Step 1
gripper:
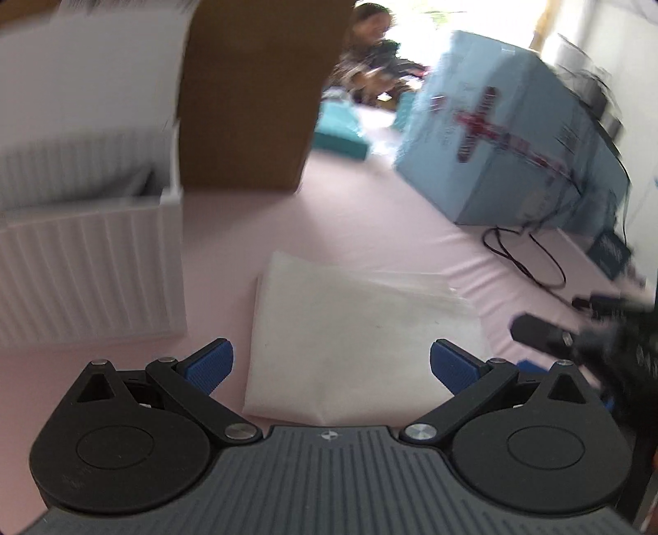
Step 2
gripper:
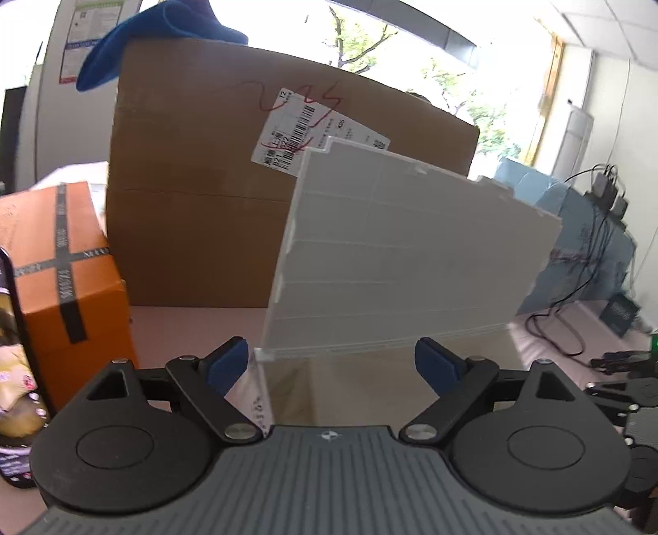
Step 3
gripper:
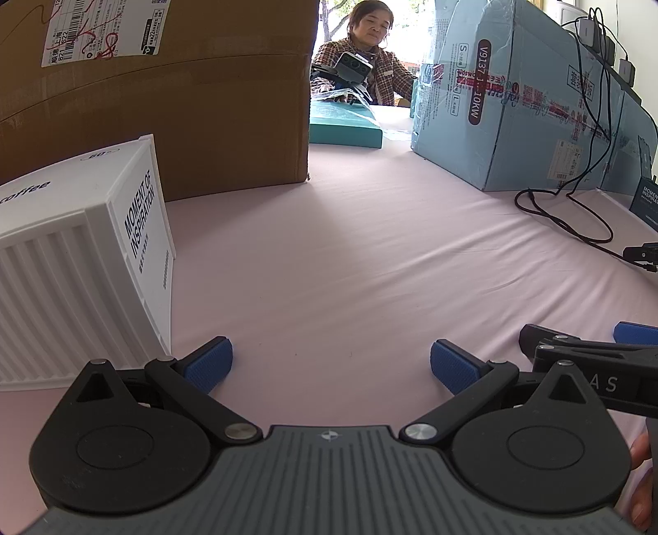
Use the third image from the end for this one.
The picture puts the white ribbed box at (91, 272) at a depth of 11.7 cm.
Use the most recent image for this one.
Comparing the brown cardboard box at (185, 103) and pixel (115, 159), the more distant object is the brown cardboard box at (185, 103).
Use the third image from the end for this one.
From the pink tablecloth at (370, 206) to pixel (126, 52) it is 31.6 cm.
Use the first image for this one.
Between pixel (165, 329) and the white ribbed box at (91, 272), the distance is 6.3 cm.
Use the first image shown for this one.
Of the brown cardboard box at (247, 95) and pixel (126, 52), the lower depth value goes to pixel (126, 52).
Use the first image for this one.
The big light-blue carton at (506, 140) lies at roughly 33.8 cm from the camera.
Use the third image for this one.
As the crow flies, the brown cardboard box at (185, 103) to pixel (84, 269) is 21.6 cm.
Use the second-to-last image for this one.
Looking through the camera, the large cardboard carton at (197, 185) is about 26.3 cm away.
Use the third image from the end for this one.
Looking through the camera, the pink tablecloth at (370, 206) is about 37.8 cm away.
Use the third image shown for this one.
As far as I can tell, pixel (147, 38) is 17.8 cm from the camera.
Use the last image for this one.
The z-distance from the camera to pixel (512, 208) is 33.5 cm.
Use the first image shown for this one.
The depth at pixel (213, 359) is 11.5 cm.
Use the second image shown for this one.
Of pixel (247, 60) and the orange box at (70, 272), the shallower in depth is the orange box at (70, 272).
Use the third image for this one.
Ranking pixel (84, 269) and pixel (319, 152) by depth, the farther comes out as pixel (319, 152).
